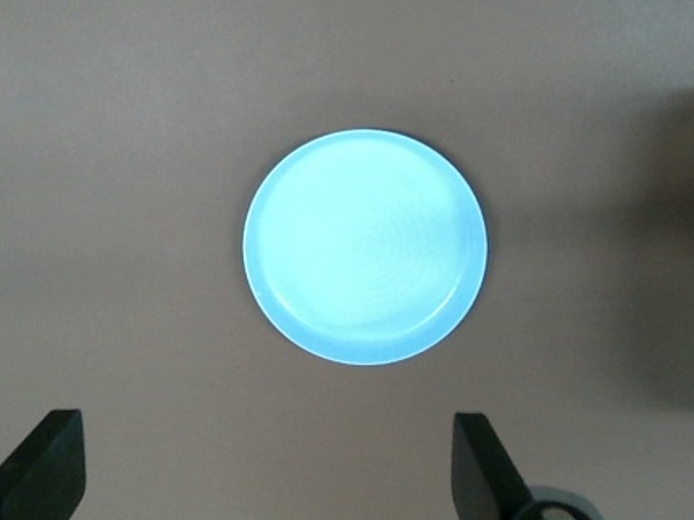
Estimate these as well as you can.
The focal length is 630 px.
**Question:** Answer left or right: which side of the empty blue plate seen at (x=367, y=246) is the hand on in the photo?
**Answer:** left

**Question:** Would the fingertips undershoot the level of the empty blue plate seen at (x=367, y=246) were the gripper moved 500 mm forward along its axis? Yes or no?
**Answer:** No

